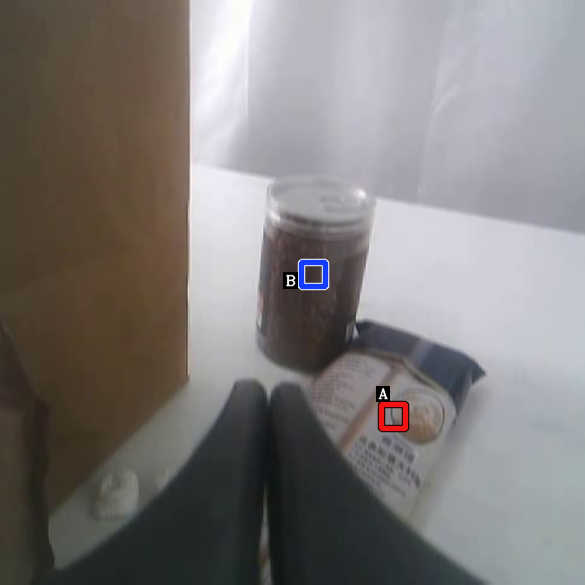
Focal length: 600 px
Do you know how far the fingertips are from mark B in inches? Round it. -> 11
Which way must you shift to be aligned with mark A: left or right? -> right
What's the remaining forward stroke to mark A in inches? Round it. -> 8
